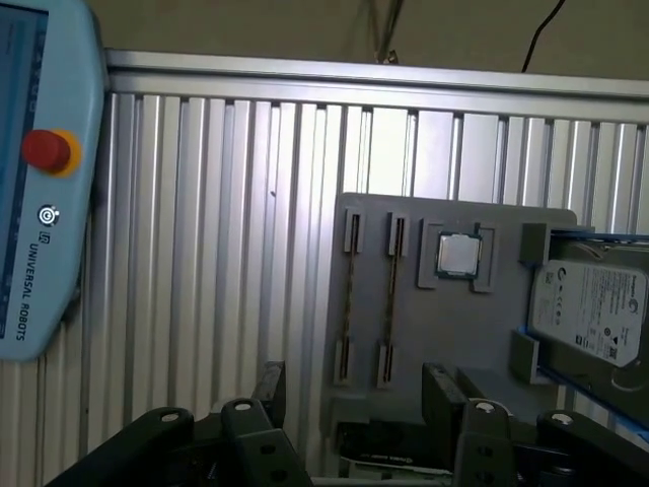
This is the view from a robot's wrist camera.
Operator: what depth is the spot at (505, 267) at
Robot: 34.2 cm.
Operator: What depth would a depth sensor at the camera report for the spot at (591, 180)?
Robot: 34.5 cm.
Operator: From the camera, how far is the spot at (600, 189)?
Robot: 34.5 cm.
Operator: which one is more distant the spot at (15, 422) or the spot at (59, 78)
Robot: The spot at (15, 422).
Operator: depth from camera for the spot at (3, 311)
Robot: 32.1 cm.
Operator: How far does the spot at (262, 279) lie from the point of view of this shot?
Robot: 35.2 cm.
Operator: What is the distance between the spot at (15, 422) and the spot at (600, 189), measured point to point?
Robot: 56.2 cm.
